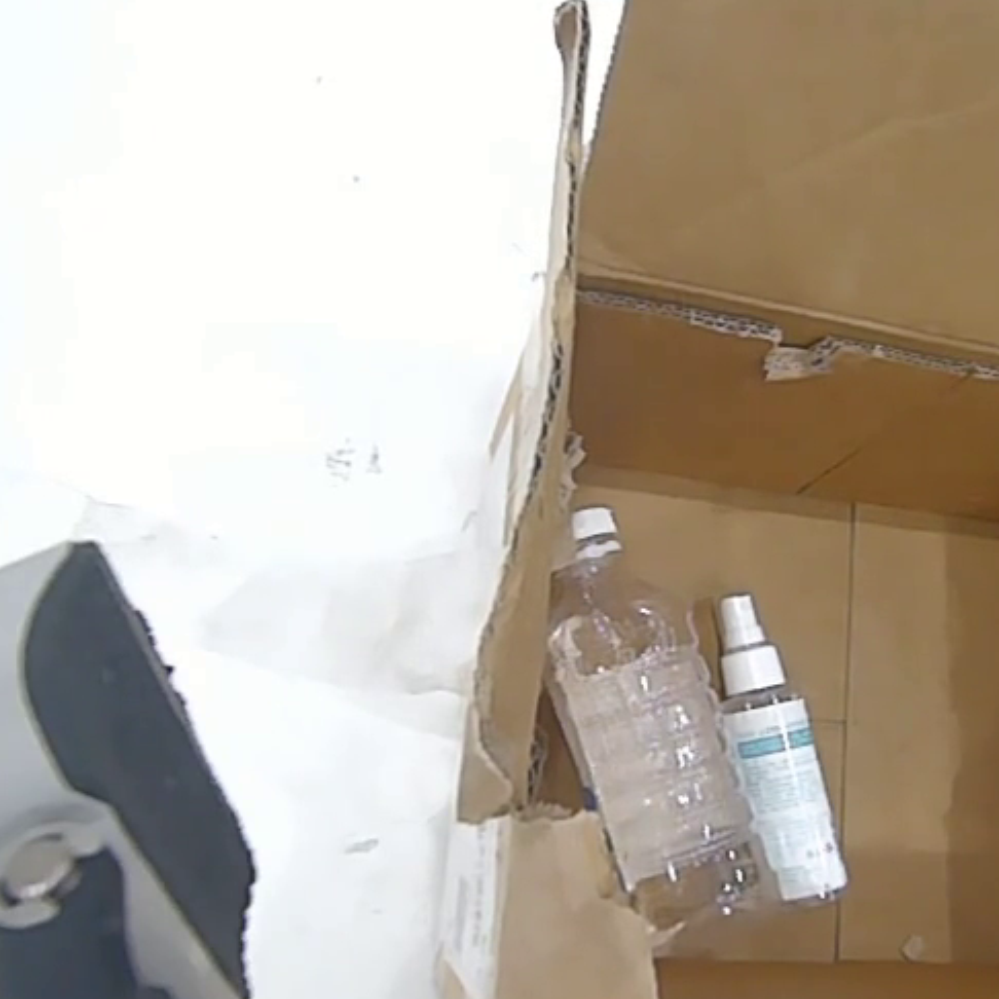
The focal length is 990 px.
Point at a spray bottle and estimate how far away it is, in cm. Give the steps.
Location: (765, 771)
Opposite edges: (729, 594), (815, 901)
Apparent size = √((815 - 729)² + (901 - 594)²) = 319 px
True size ≈ 13.9 cm
Depth = focal length × true size / apparent size = 990 × 13.9 / 319 = 43.1 cm
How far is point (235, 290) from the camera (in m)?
0.438
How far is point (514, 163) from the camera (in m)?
0.486
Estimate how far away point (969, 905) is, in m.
0.476
